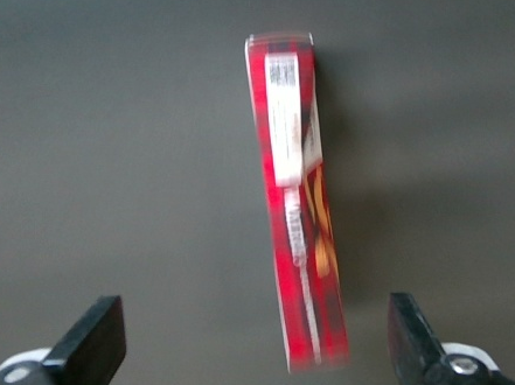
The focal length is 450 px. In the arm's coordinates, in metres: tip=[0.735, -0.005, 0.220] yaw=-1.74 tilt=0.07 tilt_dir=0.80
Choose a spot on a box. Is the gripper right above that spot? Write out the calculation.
Box: at (299, 204)
Going straight down, the gripper lands at: (276, 211)
Error right in the image ≈ 0.014 m
Error up in the image ≈ 0.004 m
Image right, in the arm's axes = (cos(yaw), sin(yaw)) = (cos(-1.74), sin(-1.74)) = (-0.168, -0.986)
Image up, in the arm's axes = (-sin(yaw), cos(yaw)) = (0.986, -0.168)
Move = error right × image right + error up × image up = 0.014 × (-0.168, -0.986) + 0.004 × (0.986, -0.168) = (0.002, -0.014) m
Goal = tip + move = (0.735, -0.005) + (0.002, -0.014) = (0.737, -0.019) m
Distance to move = √(0.002² + (-0.014)²) = 0.014 m
Lined up (within 0.02 m)? 0.014 < 0.02, so yes
